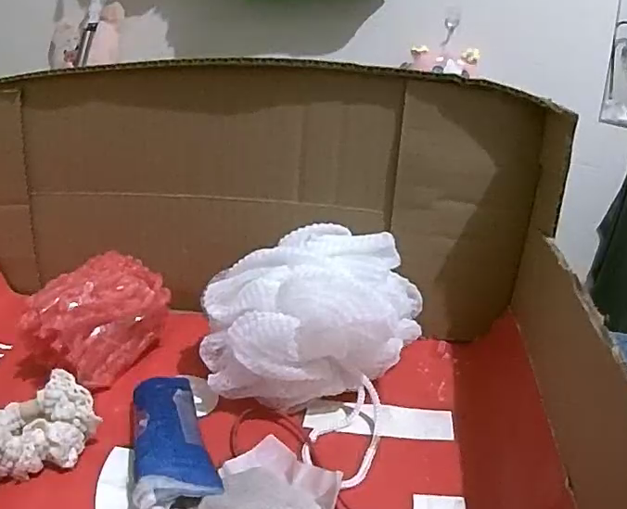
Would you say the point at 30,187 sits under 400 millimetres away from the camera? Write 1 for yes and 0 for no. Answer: 1
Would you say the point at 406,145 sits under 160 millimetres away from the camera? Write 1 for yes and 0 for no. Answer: 0
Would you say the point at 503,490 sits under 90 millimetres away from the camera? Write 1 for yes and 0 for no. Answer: 0
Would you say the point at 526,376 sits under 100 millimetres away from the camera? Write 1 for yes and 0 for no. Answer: 0
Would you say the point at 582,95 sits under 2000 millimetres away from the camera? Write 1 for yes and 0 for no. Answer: 1
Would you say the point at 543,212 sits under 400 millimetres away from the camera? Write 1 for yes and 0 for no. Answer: 1
